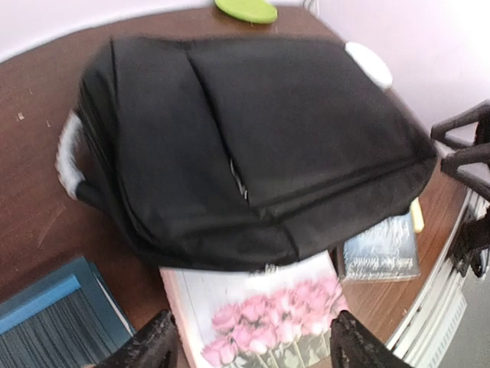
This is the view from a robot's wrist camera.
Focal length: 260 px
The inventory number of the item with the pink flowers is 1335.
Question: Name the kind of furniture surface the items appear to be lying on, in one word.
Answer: Table

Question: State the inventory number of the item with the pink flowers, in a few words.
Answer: Inventory number 1335

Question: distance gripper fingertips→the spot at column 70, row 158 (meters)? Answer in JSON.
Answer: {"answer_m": 0.235}

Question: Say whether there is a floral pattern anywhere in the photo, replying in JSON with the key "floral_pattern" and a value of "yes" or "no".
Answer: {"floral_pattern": "yes"}

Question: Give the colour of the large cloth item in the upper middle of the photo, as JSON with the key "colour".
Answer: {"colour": "black"}

